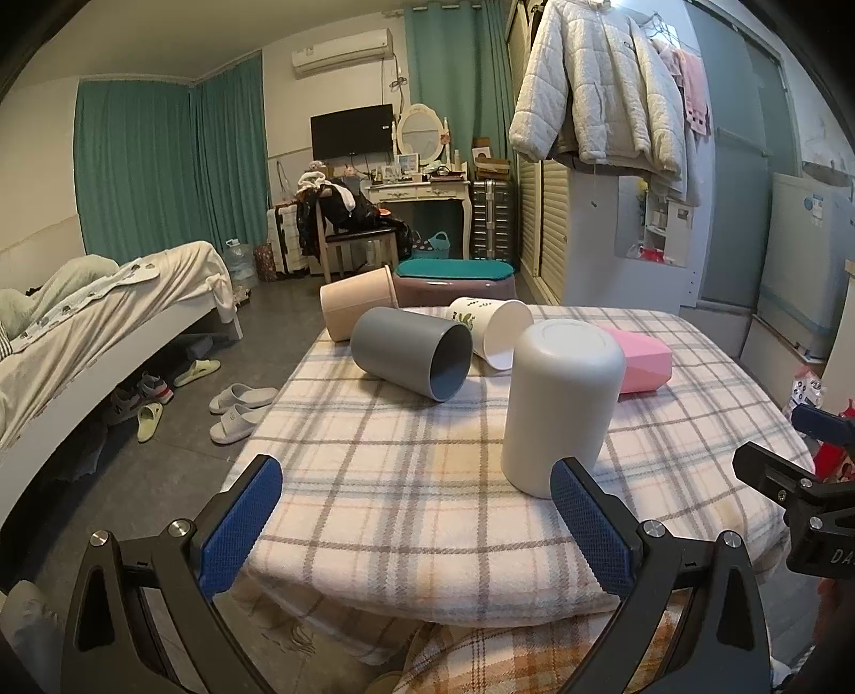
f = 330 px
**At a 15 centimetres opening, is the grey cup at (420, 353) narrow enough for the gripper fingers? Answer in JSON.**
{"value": true}

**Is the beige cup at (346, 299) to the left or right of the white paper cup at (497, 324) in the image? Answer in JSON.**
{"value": "left"}

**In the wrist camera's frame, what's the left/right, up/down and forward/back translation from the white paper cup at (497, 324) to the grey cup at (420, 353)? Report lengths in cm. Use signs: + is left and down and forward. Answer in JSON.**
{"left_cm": 7.5, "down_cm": 3.0, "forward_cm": -4.3}

